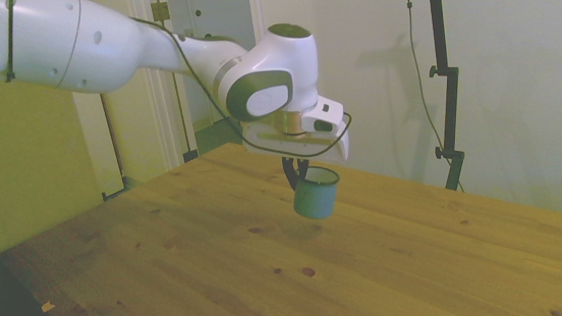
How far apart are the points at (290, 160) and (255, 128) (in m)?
0.095
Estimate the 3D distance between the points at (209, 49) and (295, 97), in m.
0.162
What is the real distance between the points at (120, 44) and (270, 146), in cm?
36.3
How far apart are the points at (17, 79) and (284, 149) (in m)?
0.440
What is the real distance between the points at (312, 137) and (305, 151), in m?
0.034
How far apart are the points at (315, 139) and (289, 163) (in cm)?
8.6
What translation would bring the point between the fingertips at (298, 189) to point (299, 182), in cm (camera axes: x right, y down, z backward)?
0.1, -1.8, 2.6
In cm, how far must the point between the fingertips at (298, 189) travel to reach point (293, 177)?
4.2
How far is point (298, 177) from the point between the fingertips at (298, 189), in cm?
4.4
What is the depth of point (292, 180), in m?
0.797
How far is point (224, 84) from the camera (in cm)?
59.9
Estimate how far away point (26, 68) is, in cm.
41.9
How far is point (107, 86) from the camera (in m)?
0.479
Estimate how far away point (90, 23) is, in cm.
44.2
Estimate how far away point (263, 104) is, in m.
0.606
